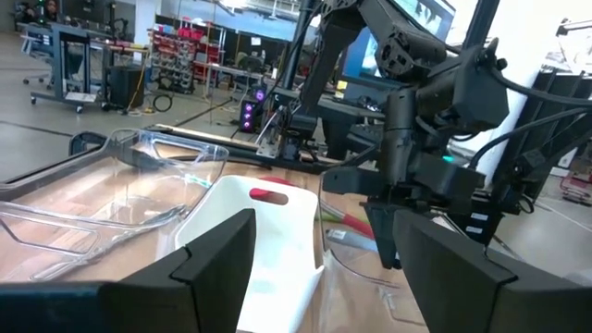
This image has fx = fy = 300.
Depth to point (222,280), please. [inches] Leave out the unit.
2.9
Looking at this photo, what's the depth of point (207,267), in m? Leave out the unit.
0.065
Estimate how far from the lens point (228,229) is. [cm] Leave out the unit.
8.6
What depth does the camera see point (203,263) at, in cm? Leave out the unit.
6.6
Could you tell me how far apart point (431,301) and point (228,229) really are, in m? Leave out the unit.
0.060
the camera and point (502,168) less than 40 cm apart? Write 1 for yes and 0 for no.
0
